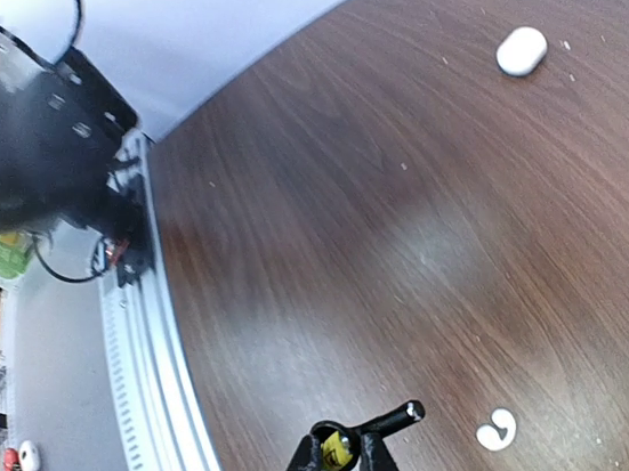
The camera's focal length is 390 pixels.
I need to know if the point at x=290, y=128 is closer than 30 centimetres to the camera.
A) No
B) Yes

A

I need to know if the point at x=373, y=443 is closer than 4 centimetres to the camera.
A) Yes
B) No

B

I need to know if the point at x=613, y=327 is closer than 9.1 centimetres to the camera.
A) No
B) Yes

A

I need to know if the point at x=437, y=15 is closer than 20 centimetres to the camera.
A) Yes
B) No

B

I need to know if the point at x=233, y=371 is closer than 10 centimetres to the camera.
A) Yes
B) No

B

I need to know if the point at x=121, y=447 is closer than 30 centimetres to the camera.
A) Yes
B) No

B

